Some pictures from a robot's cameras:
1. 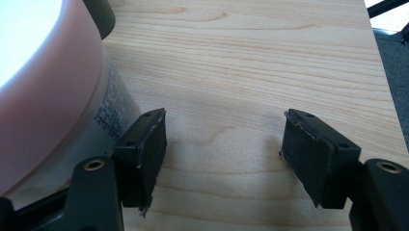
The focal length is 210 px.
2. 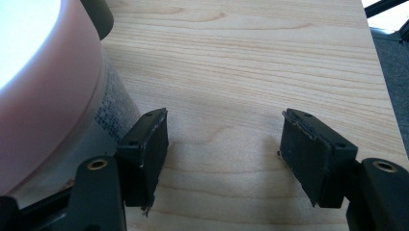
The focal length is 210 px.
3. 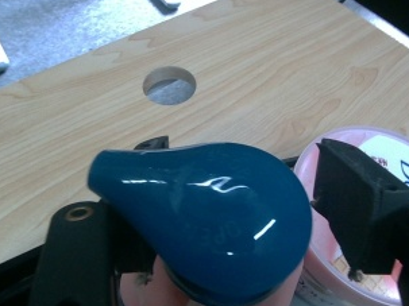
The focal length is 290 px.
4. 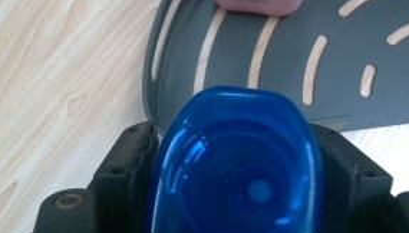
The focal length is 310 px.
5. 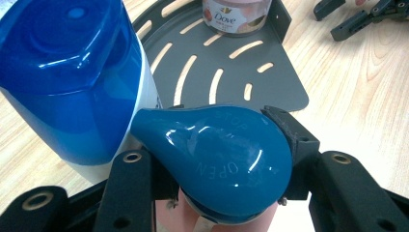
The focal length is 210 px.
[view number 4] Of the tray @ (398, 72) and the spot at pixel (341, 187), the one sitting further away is the tray @ (398, 72).
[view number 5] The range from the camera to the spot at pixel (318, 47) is 11 in.
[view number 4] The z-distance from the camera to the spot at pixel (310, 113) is 9 in.
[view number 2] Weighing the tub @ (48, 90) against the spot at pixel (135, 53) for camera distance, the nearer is the tub @ (48, 90).
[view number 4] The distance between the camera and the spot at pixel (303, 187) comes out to 3 in.
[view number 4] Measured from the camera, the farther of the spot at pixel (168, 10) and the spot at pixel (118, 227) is the spot at pixel (168, 10).
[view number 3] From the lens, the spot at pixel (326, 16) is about 13 in away.
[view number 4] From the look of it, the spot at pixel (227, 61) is 10 in from the camera.
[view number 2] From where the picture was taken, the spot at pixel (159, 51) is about 6 in away.
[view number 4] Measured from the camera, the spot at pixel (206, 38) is 10 in away.
